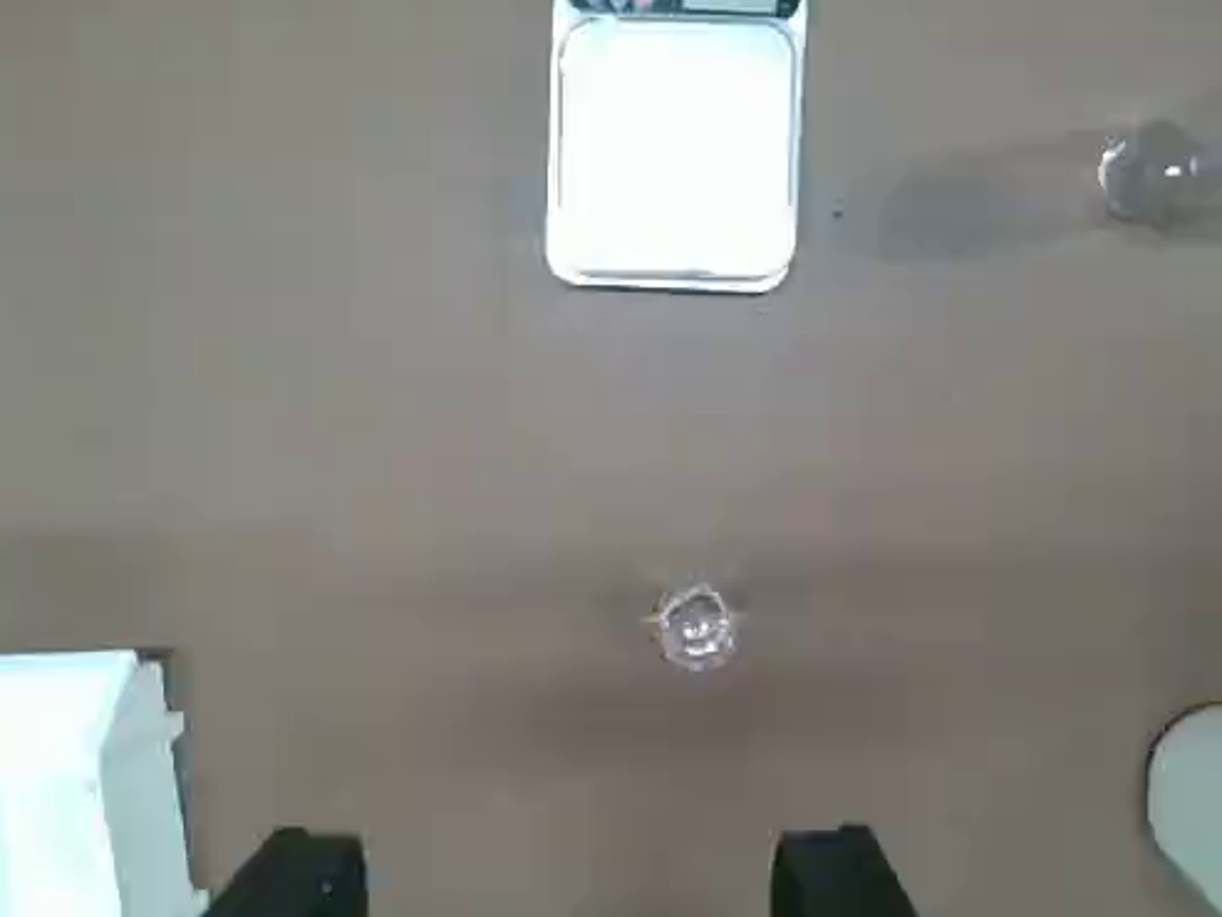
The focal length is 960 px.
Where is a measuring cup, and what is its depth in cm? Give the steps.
Position in the image: (697, 630)
Endpoints: (677, 591), (716, 669)
Span in pixels = √((716 - 677)² + (669 - 591)²) = 87 px
Real span ≈ 5.8 cm
Depth = focal length · real span / span in pixels = 960 · 5.8 / 87 = 64.0 cm
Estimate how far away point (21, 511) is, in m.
0.63
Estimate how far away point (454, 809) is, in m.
0.67
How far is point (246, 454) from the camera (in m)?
0.63
